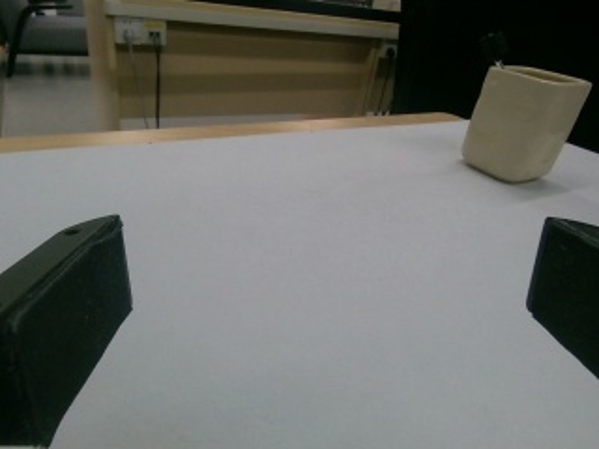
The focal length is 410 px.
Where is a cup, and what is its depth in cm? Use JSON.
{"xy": [525, 120], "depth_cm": 40.3}
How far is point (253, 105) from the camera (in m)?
1.718
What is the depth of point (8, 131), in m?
2.090
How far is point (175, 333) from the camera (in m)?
0.204
